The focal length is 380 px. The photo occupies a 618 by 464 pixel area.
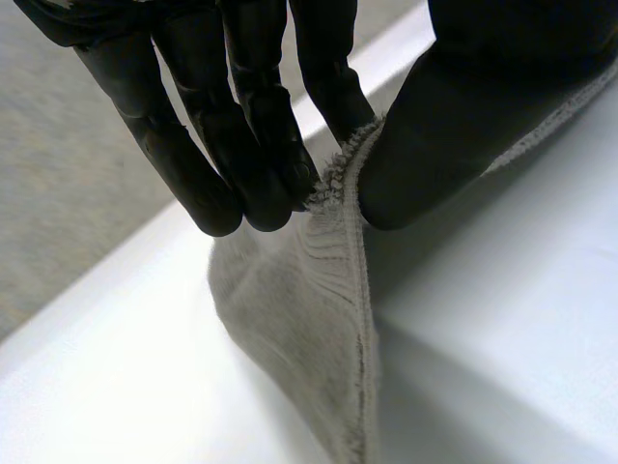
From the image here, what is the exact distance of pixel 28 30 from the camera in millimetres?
458

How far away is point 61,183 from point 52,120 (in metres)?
0.088

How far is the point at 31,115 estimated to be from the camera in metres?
0.498

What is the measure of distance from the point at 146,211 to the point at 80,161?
116 mm

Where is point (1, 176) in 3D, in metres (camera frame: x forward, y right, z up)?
(0.509, -0.418, 0.080)

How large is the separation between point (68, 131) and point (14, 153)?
2.84 inches

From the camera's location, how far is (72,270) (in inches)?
23.46

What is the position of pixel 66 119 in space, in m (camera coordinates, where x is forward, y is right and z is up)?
(0.518, -0.336, 0.160)

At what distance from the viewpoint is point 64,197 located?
55.4 centimetres

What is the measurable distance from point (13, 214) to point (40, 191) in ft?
0.156

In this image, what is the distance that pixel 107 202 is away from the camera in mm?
584

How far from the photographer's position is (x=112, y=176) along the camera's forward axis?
572mm

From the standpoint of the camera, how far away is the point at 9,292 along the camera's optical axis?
22.23 inches

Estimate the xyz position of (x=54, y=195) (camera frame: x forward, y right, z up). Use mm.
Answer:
(548, -372, 58)

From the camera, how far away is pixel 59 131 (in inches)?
20.49

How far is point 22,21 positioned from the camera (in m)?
0.452
